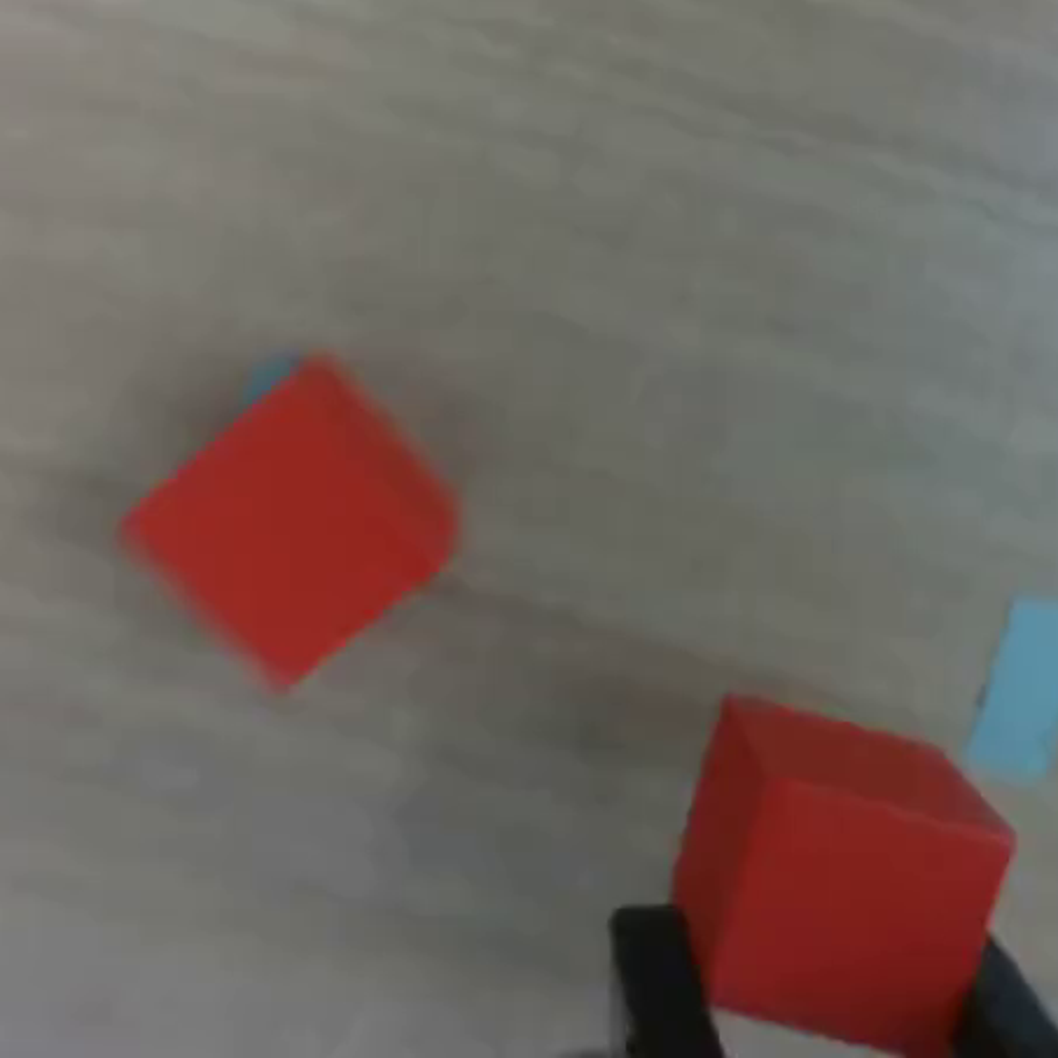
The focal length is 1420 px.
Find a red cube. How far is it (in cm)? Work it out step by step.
Pixel: (844, 858)
Edges: (685, 837), (987, 921)
Size in the image = sqrt((987 - 685)^2 + (921 - 837)^2) = 313 px
Real size ≈ 3.4 cm
Depth = focal length * real size / size in the image = 1420 * 3.4 / 313 = 15.4 cm
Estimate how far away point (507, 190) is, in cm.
16.6
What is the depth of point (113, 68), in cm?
16.3
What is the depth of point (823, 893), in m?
0.14
